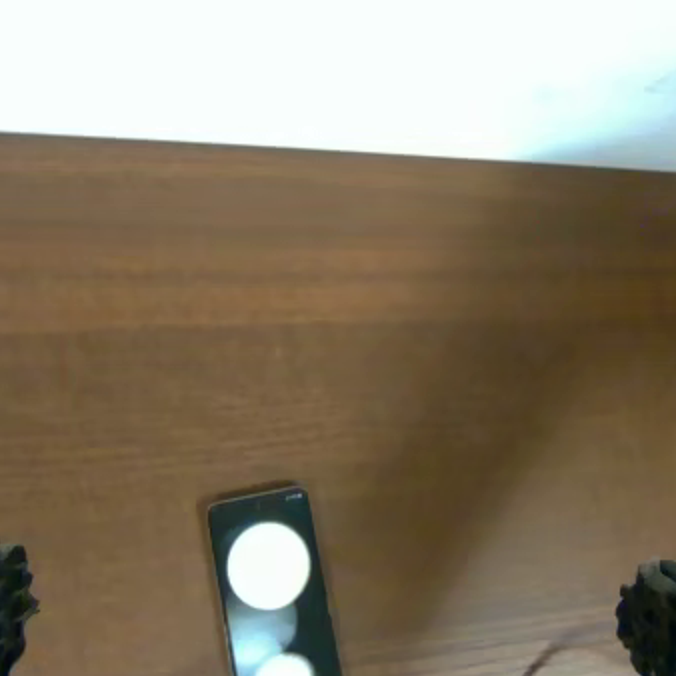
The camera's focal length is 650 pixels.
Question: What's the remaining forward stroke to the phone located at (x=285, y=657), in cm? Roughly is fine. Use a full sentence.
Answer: Moving straight along its axis, the tool tip reaches the level of the phone located at (x=285, y=657) after 22 centimeters.

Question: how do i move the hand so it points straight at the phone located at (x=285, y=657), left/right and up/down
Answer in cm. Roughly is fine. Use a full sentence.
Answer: Along its own axes, the gripper should go toward the phone located at (x=285, y=657) by 4 centimeters left and 29 centimeters down.

